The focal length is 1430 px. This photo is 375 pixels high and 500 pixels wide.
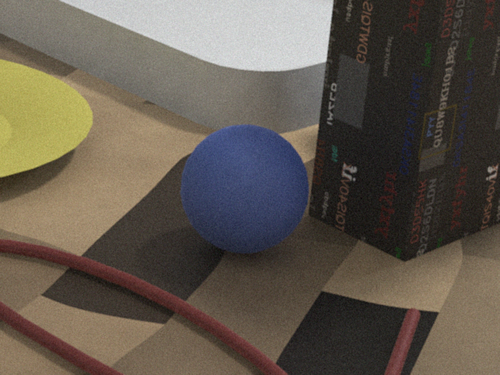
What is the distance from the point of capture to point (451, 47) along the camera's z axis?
60.9 cm

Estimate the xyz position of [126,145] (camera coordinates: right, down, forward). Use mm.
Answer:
(-64, -22, 739)

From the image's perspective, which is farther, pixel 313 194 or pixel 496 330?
pixel 313 194

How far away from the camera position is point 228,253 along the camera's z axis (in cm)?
63.5

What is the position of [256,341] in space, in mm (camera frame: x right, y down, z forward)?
(3, 61, 566)

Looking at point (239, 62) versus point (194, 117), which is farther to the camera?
point (239, 62)

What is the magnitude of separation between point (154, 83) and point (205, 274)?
207 millimetres

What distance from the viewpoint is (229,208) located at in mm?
605

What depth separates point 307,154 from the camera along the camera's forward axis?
29.54 inches

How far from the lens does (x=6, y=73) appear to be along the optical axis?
2.577 feet

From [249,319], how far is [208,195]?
59mm

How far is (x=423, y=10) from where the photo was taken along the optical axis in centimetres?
60.2

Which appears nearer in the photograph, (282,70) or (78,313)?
(78,313)

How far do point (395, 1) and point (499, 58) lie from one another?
0.060 m

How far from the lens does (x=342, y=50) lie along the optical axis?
640 millimetres

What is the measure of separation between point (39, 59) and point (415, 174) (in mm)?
306

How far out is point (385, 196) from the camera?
25.25 inches
